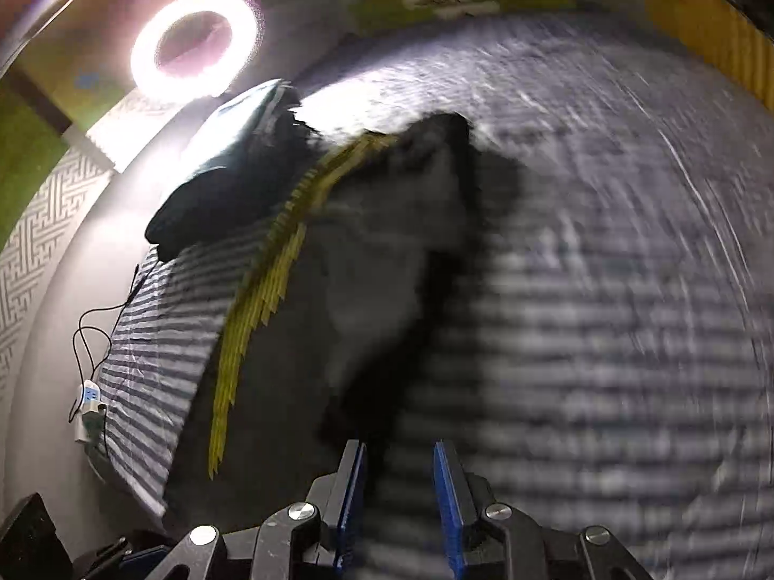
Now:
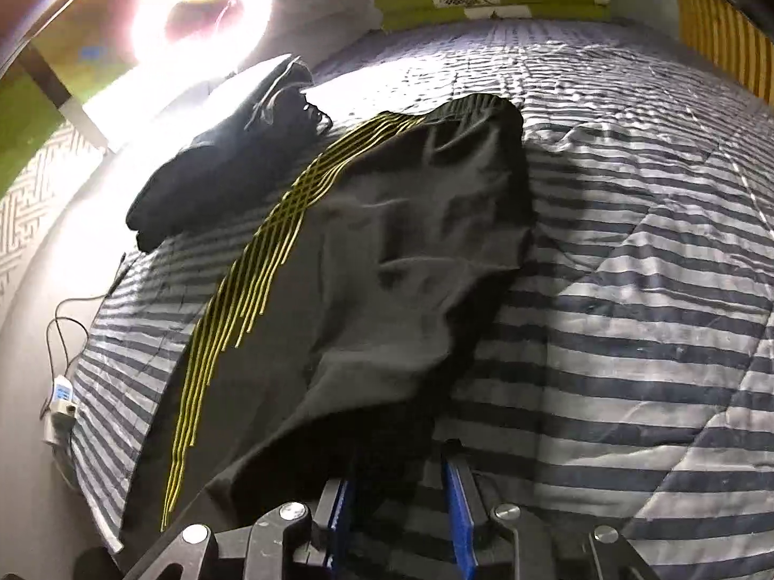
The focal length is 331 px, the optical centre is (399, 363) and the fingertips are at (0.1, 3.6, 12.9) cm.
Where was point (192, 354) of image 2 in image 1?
[224, 342]
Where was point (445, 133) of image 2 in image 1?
[419, 151]
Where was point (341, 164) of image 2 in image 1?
[333, 181]
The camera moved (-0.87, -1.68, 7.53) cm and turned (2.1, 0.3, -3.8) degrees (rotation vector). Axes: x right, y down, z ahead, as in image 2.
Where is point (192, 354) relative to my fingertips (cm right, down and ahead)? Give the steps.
In image 1: (224, 342)
Lens distortion: too large to triangulate
Depth by eye ≈ 18.6 cm
Right of the camera ≈ -13.6 cm
Down from the camera ≈ -0.6 cm
From the fingertips = (right, down, depth) - fingertips = (-13.6, -0.6, 18.6) - (0.1, 3.6, 12.9) = (-13.7, -4.2, 5.7) cm
If I closed now, would that point be between the fingertips? no
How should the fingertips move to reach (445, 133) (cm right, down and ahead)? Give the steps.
In image 1: (419, 151)
Lens distortion: too large to triangulate
Depth by eye ≈ 20.5 cm
Right of the camera ≈ 3.5 cm
Down from the camera ≈ -17.5 cm
From the fingertips = (right, down, depth) - fingertips = (3.5, -17.5, 20.5) - (0.1, 3.6, 12.9) = (3.4, -21.1, 7.6) cm
If I closed now, would that point be between the fingertips? no
